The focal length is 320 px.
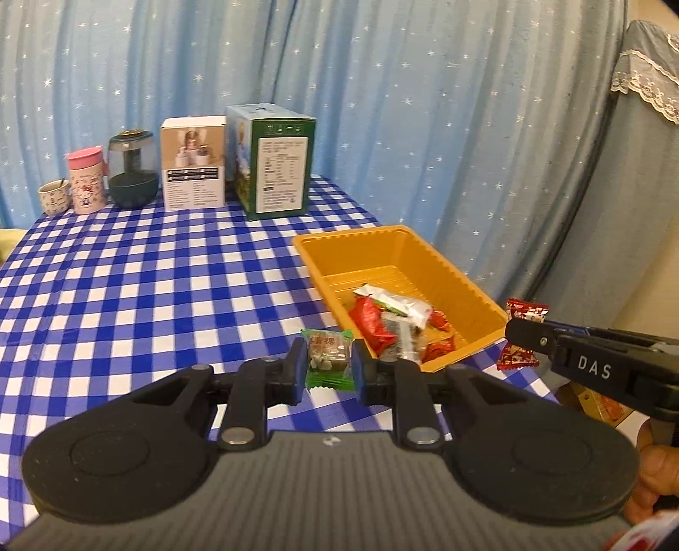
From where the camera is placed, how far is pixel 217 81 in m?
0.666

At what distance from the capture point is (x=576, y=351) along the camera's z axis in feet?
0.370

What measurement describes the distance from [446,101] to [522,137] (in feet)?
1.015

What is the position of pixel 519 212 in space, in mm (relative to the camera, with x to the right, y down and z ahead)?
(713, -210, 1037)

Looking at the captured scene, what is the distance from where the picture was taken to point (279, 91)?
0.781 meters

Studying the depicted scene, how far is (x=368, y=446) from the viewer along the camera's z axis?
0.189ft

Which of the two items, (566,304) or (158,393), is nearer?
(158,393)

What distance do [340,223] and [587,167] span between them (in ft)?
3.467

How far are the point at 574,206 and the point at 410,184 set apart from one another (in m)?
0.720

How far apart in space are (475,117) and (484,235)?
44.6cm

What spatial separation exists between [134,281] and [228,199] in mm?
334

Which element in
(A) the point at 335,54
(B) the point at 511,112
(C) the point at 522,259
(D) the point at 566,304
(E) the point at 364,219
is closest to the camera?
(E) the point at 364,219

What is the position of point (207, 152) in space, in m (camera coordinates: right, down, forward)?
(-0.249, -0.234, 0.578)

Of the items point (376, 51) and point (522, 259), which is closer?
point (376, 51)

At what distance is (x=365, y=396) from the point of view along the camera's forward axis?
97mm

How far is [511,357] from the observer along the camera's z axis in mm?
195

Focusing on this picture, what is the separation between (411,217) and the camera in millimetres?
1107

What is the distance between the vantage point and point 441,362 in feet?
0.990

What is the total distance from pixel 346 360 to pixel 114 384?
0.985 feet

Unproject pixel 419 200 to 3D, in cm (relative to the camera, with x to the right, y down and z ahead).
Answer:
(31.4, -24.1, 107.7)

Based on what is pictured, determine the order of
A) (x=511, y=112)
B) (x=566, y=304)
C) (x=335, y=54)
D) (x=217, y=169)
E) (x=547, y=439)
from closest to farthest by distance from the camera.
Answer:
(x=547, y=439)
(x=217, y=169)
(x=335, y=54)
(x=511, y=112)
(x=566, y=304)

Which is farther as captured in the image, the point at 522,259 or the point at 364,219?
the point at 522,259

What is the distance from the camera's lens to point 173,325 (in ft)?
1.216
